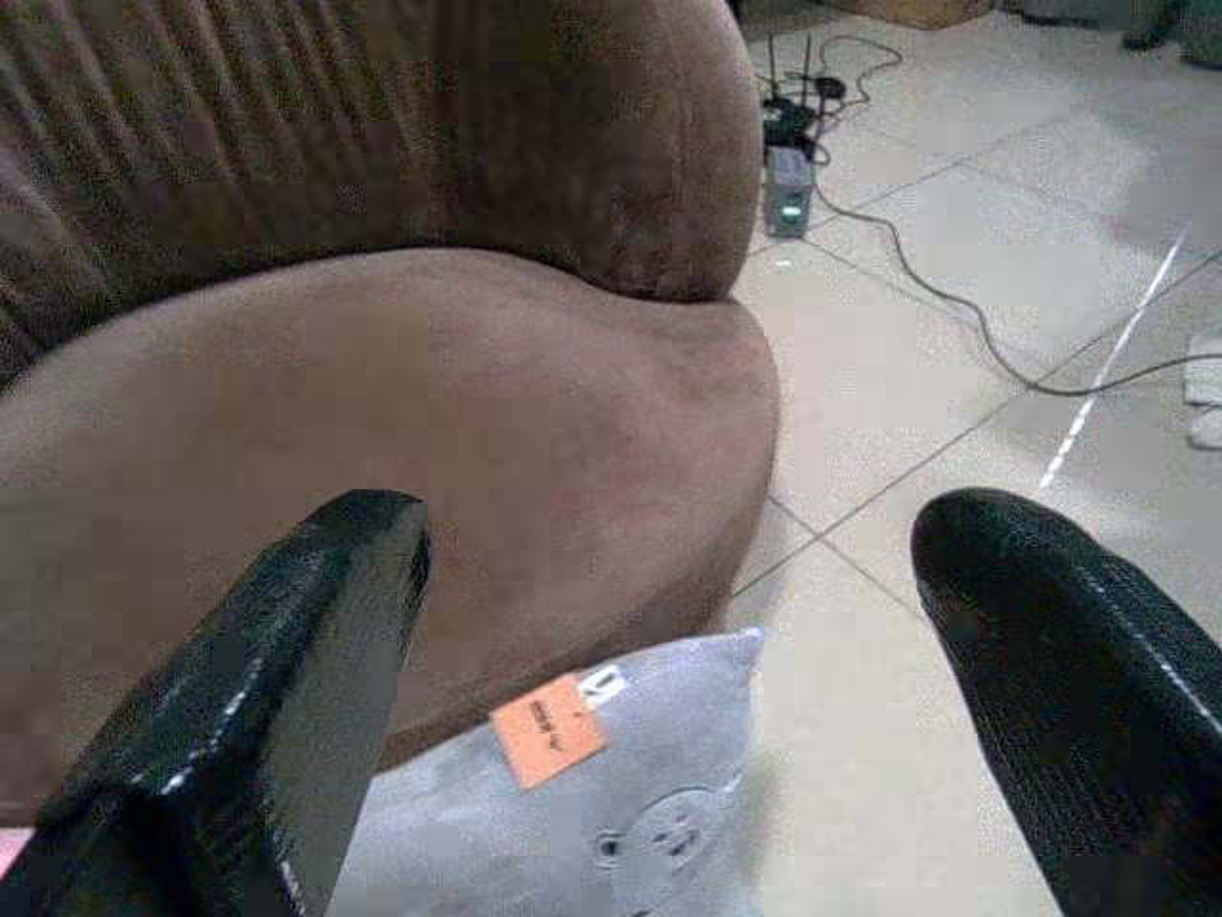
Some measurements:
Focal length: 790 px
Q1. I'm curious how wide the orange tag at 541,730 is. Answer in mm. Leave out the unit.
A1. 53

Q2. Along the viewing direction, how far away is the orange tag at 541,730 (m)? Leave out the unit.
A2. 0.432

